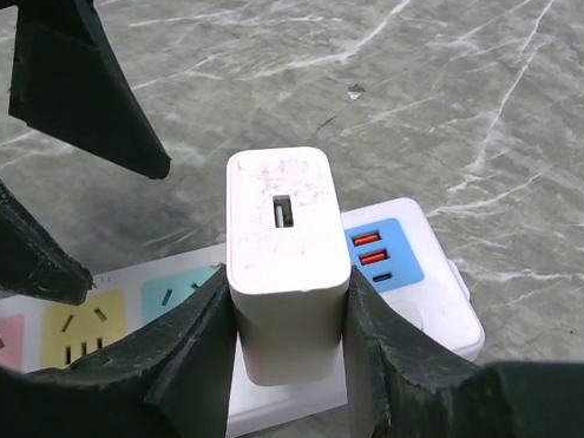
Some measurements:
Q1. What is the true 3D distance from pixel <152, 177> to pixel <398, 169> in inches? Digits only.
A1. 5.4

Q2. Pixel <398, 169> or pixel <132, 33>: which one is nearer the camera?
A2. pixel <398, 169>

Q3. Estimate the camera's range to pixel <401, 244>. Give it in inches. Digits only.
A3. 8.1

Q4. Out of pixel <152, 177> and the white charger plug at <286, 253>, which one is the farther away?
A4. pixel <152, 177>

